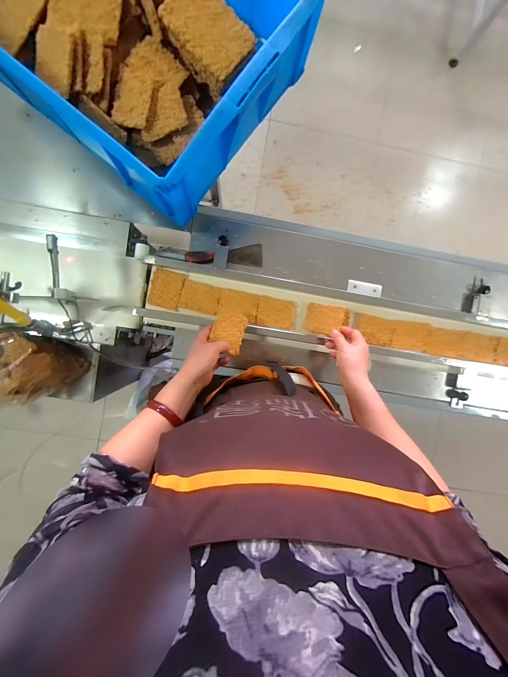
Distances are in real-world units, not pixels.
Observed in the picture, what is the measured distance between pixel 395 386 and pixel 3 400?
3.011 feet

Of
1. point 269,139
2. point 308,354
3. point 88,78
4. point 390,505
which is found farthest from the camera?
point 269,139

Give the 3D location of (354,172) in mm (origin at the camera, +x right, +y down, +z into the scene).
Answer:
(514, -852, 1325)

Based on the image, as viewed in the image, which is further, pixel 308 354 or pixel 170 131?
pixel 308 354

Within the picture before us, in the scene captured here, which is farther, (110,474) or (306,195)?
(306,195)

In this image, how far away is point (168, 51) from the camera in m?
0.445

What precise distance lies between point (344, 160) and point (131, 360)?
1374mm

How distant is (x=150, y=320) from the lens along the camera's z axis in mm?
617

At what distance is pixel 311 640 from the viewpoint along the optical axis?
129 millimetres

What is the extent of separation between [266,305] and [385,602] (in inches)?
20.52

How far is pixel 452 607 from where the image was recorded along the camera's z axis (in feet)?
0.503

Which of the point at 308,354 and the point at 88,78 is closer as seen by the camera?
the point at 88,78

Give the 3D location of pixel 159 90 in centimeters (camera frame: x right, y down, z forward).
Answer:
(-16.3, -42.5, 44.3)

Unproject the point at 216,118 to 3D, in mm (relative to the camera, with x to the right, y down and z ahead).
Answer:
(-54, -315, 371)

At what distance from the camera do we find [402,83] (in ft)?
4.527

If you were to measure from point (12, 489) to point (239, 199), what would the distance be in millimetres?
1746

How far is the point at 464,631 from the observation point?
14.4cm

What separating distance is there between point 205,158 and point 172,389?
0.378m

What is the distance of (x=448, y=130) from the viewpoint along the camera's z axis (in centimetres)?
146.1

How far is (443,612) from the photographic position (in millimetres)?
150

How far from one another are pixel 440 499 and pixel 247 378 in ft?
1.159

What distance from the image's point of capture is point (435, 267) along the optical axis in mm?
613

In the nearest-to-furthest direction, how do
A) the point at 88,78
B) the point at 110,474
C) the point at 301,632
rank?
the point at 301,632 → the point at 110,474 → the point at 88,78
